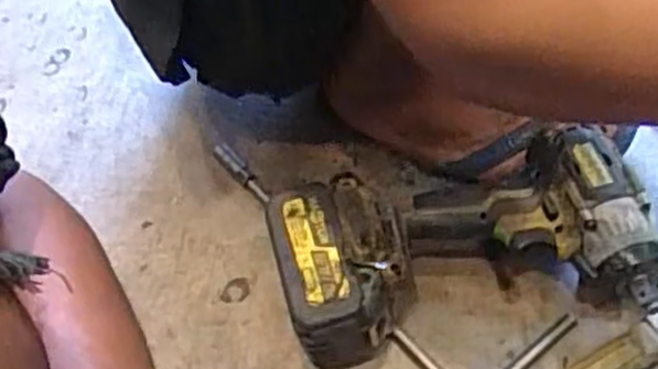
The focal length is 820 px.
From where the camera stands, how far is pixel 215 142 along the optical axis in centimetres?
69.5

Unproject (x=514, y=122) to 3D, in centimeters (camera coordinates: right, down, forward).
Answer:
(13.7, -4.6, 60.3)

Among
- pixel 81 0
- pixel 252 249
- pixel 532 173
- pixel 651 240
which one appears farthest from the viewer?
pixel 81 0

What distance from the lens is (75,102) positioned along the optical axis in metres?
0.79

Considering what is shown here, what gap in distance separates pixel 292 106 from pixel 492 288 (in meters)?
0.21

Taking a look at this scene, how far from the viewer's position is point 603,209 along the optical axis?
0.52 metres

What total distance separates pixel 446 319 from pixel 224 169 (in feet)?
0.75

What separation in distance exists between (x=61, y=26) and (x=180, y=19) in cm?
30.0

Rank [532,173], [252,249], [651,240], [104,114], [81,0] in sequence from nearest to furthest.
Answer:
[651,240], [532,173], [252,249], [104,114], [81,0]

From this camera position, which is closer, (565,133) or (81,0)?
(565,133)

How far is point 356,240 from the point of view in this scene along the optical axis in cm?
53.3

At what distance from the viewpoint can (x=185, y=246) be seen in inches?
25.98

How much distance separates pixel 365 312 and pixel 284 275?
2.25 inches

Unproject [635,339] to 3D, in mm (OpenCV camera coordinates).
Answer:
(201, 102, 531)

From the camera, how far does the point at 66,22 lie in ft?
2.80

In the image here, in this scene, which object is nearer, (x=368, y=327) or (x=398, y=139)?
(x=368, y=327)

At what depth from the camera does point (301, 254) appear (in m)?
0.54

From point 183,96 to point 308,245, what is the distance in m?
0.25

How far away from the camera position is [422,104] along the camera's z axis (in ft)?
1.99

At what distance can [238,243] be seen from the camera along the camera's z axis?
0.64 metres

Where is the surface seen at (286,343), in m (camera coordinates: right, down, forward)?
(-0.031, 0.115, 0.591)

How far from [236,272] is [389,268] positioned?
0.16 metres

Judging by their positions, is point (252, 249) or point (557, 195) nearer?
point (557, 195)
